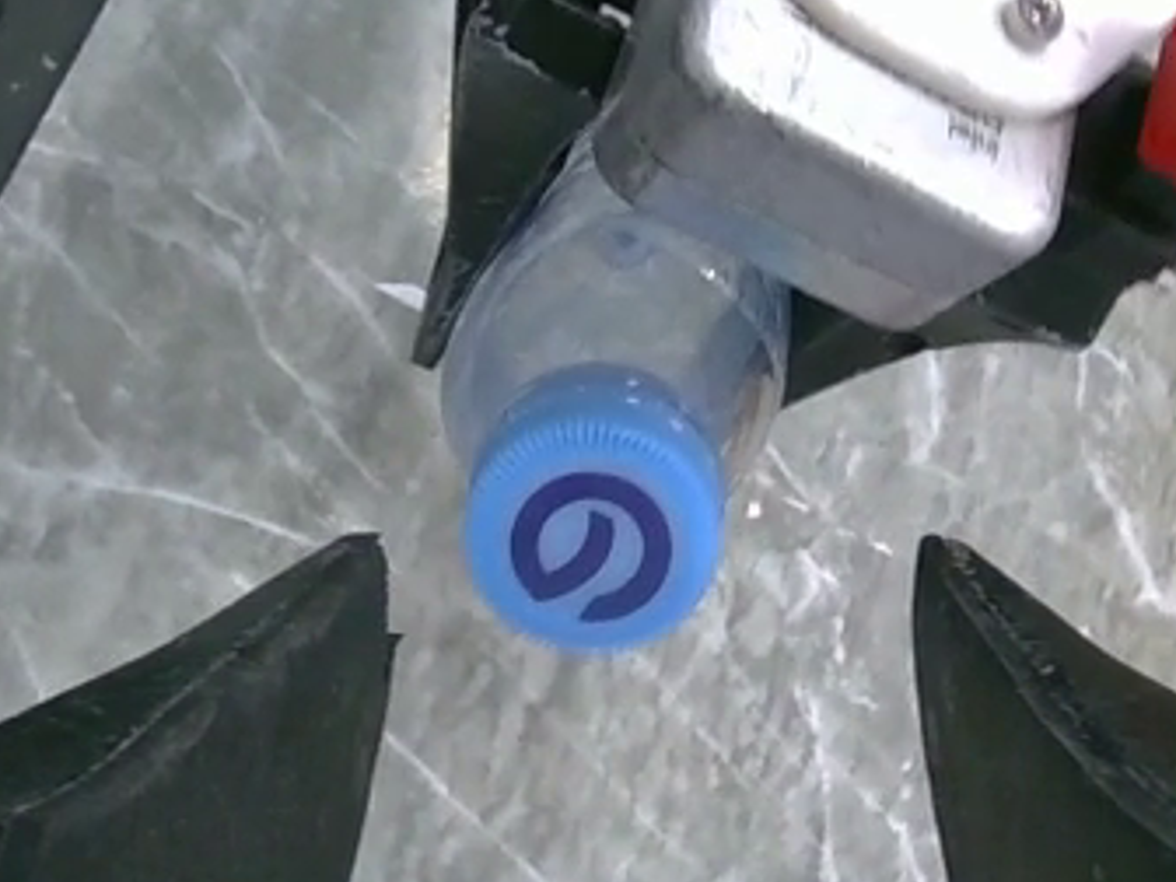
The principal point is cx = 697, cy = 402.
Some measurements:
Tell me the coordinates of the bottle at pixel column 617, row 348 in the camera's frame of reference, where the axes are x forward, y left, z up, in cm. (18.9, 1.1, 0.7)
